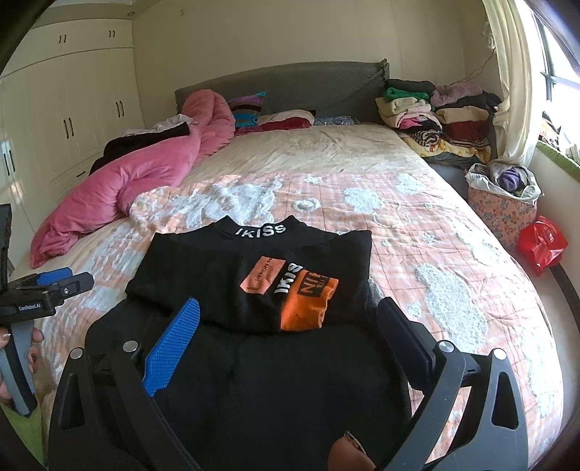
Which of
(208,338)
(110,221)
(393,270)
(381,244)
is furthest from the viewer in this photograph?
(110,221)

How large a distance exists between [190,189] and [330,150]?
24.18 inches

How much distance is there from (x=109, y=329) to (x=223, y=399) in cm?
19.7

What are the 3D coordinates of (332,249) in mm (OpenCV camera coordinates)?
(67, 18, 335)

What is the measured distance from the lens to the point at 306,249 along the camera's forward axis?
1.148 ft

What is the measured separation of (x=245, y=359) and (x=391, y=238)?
305mm

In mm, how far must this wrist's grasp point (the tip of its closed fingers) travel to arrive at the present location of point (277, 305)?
132

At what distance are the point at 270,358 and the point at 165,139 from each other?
39.33 inches

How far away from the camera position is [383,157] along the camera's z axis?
0.79 metres

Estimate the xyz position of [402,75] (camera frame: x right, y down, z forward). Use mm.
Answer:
(1125, -1594, 1531)

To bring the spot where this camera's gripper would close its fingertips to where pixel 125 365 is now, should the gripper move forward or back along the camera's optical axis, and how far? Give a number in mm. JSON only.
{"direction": "back", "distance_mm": 77}

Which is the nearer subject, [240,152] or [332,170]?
[332,170]

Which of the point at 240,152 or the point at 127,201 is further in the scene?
the point at 240,152

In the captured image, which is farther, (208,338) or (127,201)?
(127,201)

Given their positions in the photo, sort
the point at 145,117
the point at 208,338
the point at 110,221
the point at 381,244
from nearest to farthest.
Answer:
the point at 208,338, the point at 381,244, the point at 110,221, the point at 145,117

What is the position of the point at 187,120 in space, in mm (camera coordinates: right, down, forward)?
(-660, -768, 1197)

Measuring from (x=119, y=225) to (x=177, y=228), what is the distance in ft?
0.88

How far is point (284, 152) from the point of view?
0.96 metres

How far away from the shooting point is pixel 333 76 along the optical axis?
1547 millimetres

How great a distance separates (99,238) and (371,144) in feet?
3.93

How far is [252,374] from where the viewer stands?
0.19 m

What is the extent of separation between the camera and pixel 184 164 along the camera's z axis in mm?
772

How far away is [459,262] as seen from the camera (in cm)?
28.8

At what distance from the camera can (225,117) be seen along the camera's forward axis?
156.0cm

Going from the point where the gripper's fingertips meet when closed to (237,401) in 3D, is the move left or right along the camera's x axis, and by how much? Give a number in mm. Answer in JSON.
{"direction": "left", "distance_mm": 50}

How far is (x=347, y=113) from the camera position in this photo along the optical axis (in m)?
1.68

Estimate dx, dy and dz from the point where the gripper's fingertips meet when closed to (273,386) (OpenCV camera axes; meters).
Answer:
(-0.016, 0.107, 0.052)
